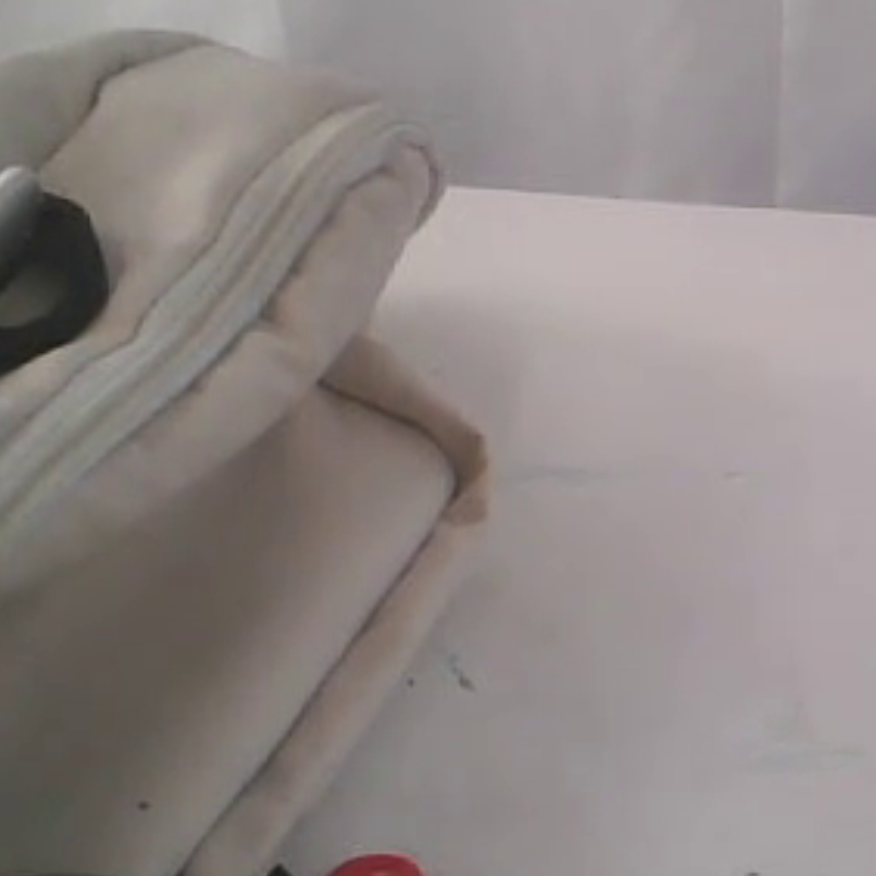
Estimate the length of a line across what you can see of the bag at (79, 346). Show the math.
Actual size ≈ 17.0 cm
Edge pixels: (79, 45), (79, 868)
Size in the image = 868 − 45 = 823 px
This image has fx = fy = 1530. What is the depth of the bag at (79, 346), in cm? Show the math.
Distance = focal length × actual size / size in the image = 1530 × 17.0 / 823 = 31.6 cm
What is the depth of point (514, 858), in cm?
35.7
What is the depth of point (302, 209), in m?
0.30
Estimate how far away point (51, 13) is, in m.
0.73
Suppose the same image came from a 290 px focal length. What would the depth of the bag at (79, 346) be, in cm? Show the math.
Distance = focal length × actual size / size in the image = 290 × 17.0 / 823 = 6.0 cm
